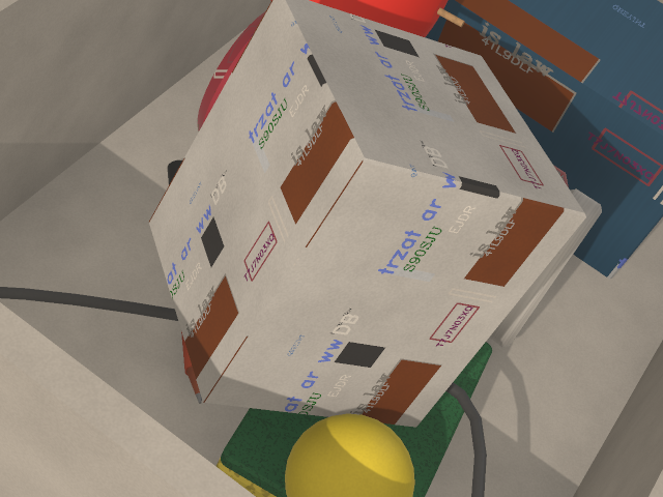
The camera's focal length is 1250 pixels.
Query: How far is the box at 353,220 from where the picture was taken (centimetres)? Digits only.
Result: 33.3
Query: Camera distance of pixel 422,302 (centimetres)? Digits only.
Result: 36.7
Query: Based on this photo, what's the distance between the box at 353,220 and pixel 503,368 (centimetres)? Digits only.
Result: 19.3
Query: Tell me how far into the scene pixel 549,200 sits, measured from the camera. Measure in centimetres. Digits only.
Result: 35.6
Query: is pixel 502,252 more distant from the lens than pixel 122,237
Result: No
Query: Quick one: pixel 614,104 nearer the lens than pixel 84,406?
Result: No
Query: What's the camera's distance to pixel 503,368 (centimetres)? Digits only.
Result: 50.6
